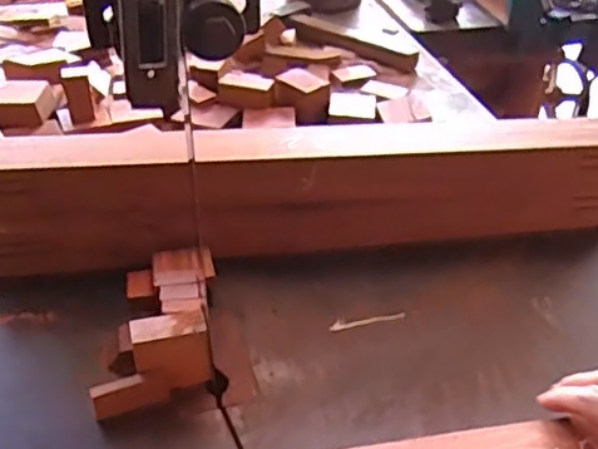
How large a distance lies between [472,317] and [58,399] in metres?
0.337

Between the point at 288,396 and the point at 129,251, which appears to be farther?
the point at 129,251

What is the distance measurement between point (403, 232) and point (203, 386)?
244mm

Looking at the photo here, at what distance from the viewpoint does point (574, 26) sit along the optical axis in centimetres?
127.9

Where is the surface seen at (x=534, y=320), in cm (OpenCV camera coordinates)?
(20.2, 8.2, 62.4)

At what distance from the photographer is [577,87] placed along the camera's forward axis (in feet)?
5.297

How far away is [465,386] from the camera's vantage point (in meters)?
0.563

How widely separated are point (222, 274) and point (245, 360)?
0.107 m

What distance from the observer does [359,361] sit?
1.916ft

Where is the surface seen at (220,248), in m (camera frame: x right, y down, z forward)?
(-0.071, 0.022, 0.664)

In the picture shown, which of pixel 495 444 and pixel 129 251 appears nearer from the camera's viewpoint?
pixel 495 444

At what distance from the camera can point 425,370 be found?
577mm

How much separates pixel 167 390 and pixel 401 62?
2.079 ft

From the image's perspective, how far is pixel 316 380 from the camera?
22.40 inches

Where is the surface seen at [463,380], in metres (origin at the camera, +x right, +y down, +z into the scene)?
(0.128, 0.122, 0.569)

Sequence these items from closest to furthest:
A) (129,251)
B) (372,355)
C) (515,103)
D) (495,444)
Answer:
(495,444)
(372,355)
(129,251)
(515,103)

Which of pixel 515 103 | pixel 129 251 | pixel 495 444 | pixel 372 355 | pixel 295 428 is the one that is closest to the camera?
pixel 495 444

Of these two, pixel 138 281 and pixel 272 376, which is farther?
pixel 138 281

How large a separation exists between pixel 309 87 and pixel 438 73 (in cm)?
23.0

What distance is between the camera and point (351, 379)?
0.571 m

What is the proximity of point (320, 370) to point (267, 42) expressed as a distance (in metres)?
0.575

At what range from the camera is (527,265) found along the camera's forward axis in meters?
0.671

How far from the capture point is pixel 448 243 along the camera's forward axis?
694mm
